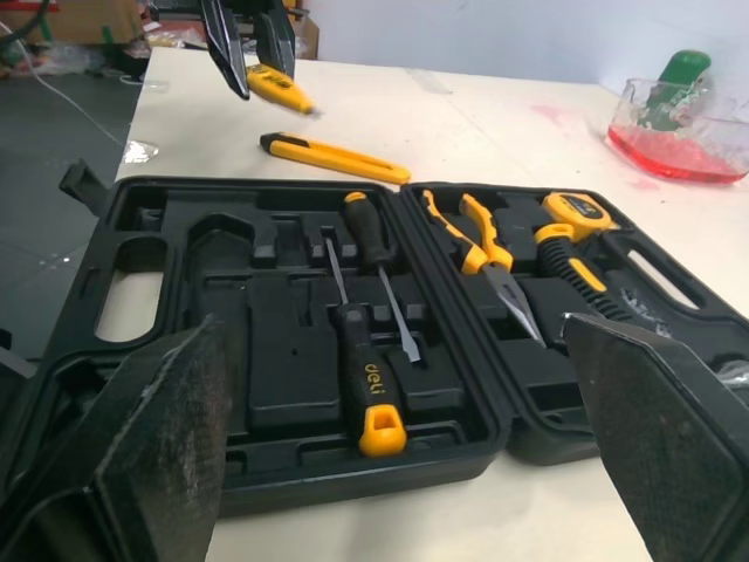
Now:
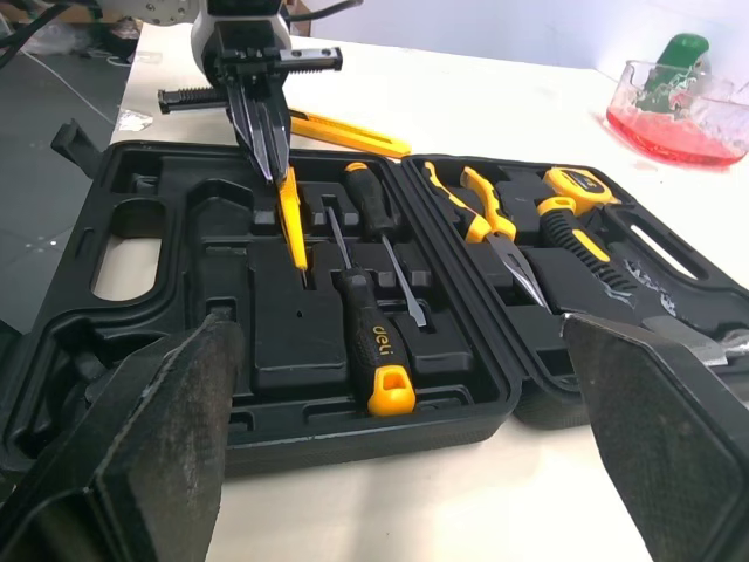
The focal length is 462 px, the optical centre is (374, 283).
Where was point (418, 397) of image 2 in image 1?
[410, 434]
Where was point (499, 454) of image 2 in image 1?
[491, 492]
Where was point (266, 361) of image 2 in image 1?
[261, 400]
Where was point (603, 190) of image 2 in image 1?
[602, 215]
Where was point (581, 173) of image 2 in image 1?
[580, 198]
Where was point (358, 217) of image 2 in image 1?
[356, 248]
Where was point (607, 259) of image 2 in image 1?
[604, 288]
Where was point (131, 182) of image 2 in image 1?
[137, 215]
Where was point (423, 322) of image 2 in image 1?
[416, 357]
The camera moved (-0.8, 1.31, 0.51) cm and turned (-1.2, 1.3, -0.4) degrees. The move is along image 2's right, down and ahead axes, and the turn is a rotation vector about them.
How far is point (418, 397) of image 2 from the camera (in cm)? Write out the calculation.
Match in image 1: (410, 434)
Lens distortion: small
Without the rotation = (410, 434) rotated by (1.2, -1.3, 0.4) degrees = (398, 423)
Parallax in y = 423 - 397 = 26 px
Pixels from centre = 423 - 283 = 140 px
Depth = (focal length * move down - pixels from centre * move ahead) / parallax = (462 * 1.31 - 140 * 0.51) / 26 = (605.22 - 71.4) / 26 = 533.82 / 26 = 20.5 cm
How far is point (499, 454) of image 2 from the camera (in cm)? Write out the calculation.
Match in image 1: (491, 492)
Lens distortion: small
Without the rotation = (491, 492) rotated by (1.2, -1.3, 0.4) degrees = (477, 480)
Parallax in y = 480 - 454 = 26 px
Pixels from centre = 480 - 283 = 197 px
Depth = (focal length * move down - pixels from centre * move ahead) / parallax = (462 * 1.31 - 197 * 0.51) / 26 = (605.22 - 100.47) / 26 = 504.75 / 26 = 19.4 cm
